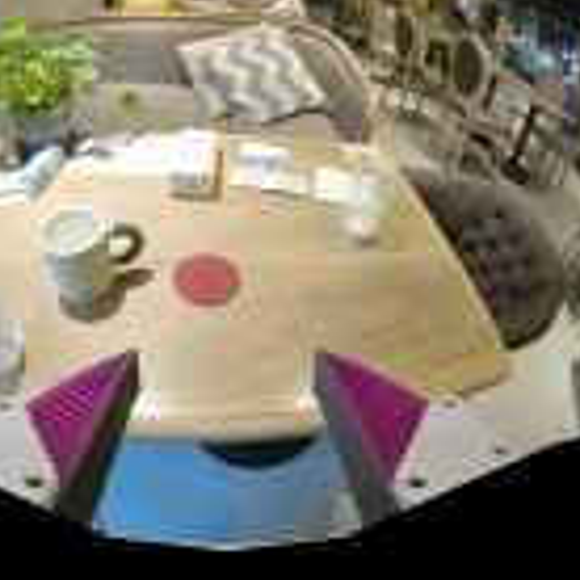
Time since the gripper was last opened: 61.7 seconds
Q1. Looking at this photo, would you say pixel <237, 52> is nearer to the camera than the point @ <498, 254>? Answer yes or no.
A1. No.

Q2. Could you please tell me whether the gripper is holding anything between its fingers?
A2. No, it isn't holding anything.

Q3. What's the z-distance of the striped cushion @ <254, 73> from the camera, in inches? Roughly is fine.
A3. 47

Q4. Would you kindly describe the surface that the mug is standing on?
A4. It is standing on a light wooden table with a visible grain.

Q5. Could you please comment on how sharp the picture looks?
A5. The picture is rather soft and blurry, with little fine detail.

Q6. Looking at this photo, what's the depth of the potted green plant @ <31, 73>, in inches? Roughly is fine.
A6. 17

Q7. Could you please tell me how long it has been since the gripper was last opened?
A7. It has been 61.7 seconds since the gripper was last opened.

